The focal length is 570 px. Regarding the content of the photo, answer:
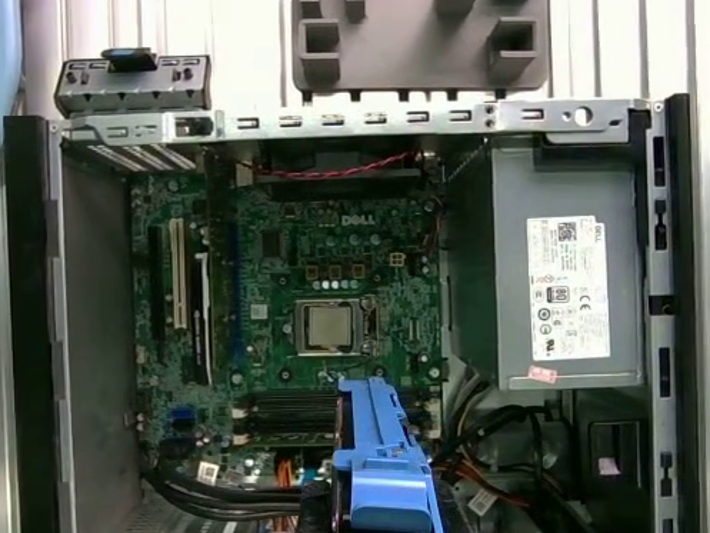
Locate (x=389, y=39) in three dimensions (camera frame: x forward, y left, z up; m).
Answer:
(0.461, -0.028, 0.183)

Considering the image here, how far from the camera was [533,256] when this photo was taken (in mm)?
308

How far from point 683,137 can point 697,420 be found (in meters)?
0.15

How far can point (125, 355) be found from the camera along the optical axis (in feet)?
1.39

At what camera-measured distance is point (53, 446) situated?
0.950 feet

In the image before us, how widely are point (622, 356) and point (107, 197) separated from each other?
35.2 cm

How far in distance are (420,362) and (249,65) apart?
27.9 cm

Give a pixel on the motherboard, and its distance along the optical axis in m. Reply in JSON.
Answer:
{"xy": [302, 292], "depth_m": 0.444}

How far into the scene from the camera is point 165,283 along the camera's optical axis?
440mm

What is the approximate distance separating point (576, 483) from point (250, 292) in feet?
0.98

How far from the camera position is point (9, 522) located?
457 millimetres

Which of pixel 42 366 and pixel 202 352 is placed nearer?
pixel 42 366

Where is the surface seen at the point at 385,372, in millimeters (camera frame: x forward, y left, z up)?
(445, -24, -84)

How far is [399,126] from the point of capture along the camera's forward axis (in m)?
0.29

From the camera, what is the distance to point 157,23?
467mm

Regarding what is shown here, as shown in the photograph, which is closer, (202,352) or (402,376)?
(202,352)

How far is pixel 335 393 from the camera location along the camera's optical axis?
43.9 cm

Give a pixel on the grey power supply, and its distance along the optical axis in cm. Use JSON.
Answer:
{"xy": [562, 303], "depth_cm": 30.8}

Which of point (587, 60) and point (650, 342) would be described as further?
point (587, 60)
